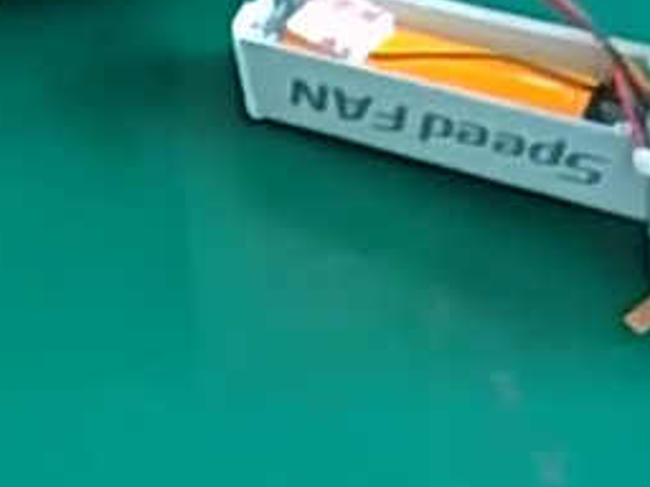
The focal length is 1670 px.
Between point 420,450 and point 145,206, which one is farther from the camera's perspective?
point 145,206

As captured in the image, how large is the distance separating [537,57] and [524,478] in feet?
0.301

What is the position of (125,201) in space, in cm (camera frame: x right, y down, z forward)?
(-4.6, -1.0, 38.7)

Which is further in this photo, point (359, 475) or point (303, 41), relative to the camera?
point (303, 41)

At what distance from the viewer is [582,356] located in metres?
0.355

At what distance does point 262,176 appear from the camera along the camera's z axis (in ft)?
1.277

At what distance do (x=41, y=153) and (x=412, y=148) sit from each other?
90mm

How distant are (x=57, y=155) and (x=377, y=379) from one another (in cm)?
9.9

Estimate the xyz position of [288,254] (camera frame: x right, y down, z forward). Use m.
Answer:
(-0.008, 0.003, 0.376)

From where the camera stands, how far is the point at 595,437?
34.2 centimetres

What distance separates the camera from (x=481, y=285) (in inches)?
14.49

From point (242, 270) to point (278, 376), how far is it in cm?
3.1

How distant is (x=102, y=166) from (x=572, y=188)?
0.111 m

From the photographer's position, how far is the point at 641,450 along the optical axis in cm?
33.9

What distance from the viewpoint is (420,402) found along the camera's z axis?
0.348 m

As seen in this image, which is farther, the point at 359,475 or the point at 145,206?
the point at 145,206

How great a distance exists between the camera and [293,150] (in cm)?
39.2

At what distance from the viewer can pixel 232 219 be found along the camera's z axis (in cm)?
38.3

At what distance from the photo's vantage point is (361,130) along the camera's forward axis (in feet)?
1.238

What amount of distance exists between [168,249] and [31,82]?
0.208ft

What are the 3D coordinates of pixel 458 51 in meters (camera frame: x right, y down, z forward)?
(0.029, -0.041, 0.367)
